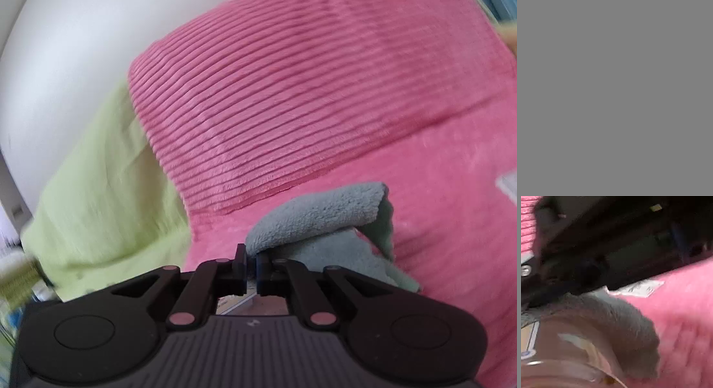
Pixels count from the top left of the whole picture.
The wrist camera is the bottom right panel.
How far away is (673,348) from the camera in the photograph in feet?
0.78

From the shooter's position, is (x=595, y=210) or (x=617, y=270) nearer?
(x=595, y=210)

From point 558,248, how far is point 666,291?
304mm

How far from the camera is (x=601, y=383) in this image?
0.10 metres

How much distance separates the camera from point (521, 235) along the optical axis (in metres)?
0.57

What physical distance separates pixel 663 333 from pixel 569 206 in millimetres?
211

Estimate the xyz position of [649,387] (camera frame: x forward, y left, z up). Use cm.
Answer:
(19.0, -2.7, -7.0)

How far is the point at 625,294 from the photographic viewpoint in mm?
391

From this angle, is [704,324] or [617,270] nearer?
[617,270]

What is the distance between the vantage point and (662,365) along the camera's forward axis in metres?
0.22

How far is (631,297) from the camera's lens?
0.38 metres

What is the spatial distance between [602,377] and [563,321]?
44 mm

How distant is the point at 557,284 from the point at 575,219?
51mm

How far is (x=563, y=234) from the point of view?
8.3 centimetres

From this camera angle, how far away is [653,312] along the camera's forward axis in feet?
1.05

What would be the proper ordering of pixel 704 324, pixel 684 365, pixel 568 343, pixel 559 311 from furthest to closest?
pixel 704 324, pixel 684 365, pixel 559 311, pixel 568 343

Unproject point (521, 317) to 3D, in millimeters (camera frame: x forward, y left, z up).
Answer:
(127, 47, -12)

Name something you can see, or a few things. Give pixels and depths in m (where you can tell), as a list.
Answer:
- clear plastic container (562, 353)
- small white tag (642, 287)
- grey fluffy cloth (638, 332): 0.171 m
